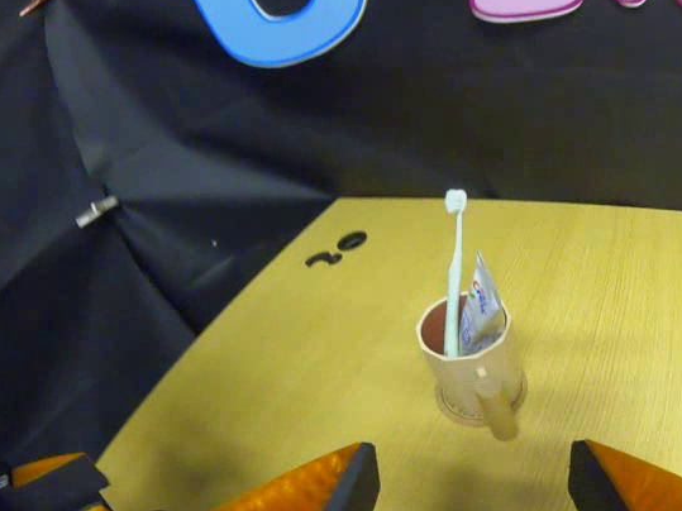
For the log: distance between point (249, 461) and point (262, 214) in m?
~0.573 m

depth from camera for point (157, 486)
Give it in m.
~0.432 m

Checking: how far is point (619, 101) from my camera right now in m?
~0.348 m

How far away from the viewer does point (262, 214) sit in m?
~0.858 m

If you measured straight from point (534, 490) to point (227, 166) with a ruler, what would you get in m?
~0.770 m

